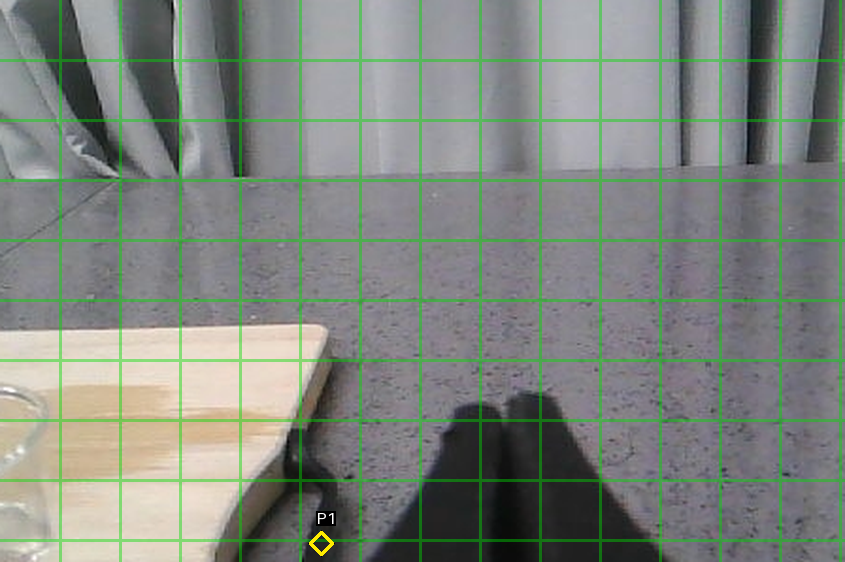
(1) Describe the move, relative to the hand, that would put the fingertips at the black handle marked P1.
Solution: left 53 millimetres, down 112 millimetres, forward 120 millimetres
